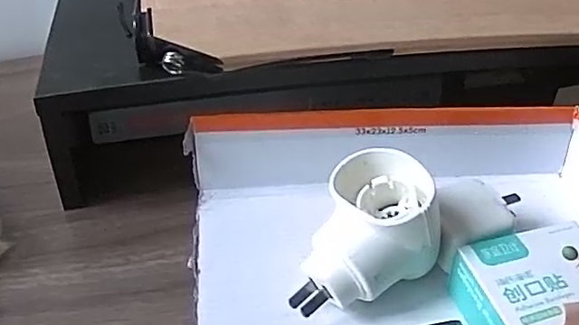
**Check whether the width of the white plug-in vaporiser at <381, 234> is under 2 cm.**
Nope.

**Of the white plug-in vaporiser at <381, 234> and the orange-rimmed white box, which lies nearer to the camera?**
The white plug-in vaporiser.

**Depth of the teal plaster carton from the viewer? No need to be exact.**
About 30 cm.

